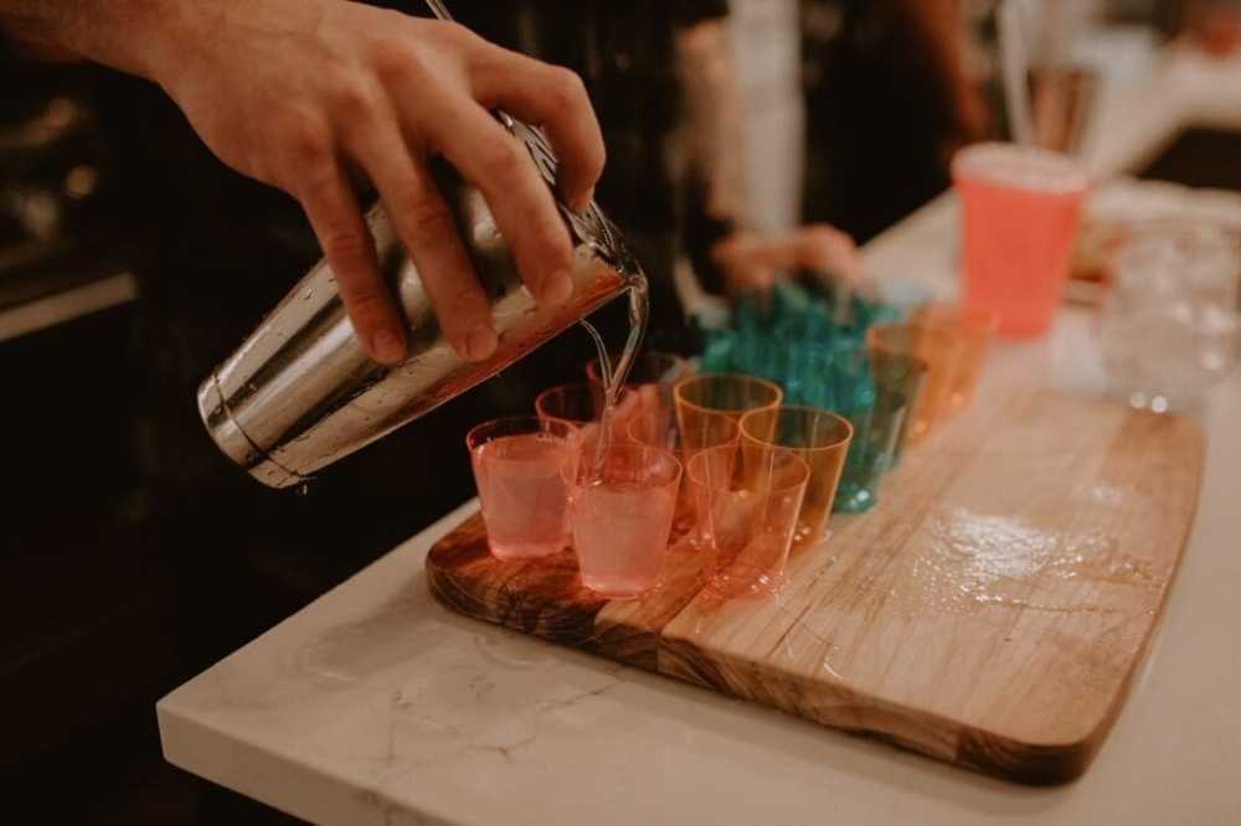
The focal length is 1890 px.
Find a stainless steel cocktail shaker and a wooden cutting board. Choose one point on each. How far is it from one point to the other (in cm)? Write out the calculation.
Stainless steel cocktail shaker: at (359, 396), depth ≈ 73.2 cm
Wooden cutting board: at (923, 593), depth ≈ 78.6 cm
Gap across the image ≈ 24.2 cm
Depth gap = 78.6 − 73.2 = 5.4 cm
Straight-line distance = √(gap across the image² + depth gap²) = √(24.2² + 5.4²) = 24.8 cm
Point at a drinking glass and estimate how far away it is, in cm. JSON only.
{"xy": [1016, 230], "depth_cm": 115.6}
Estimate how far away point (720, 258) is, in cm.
125.5
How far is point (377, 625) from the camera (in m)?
0.795
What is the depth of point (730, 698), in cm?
74.7
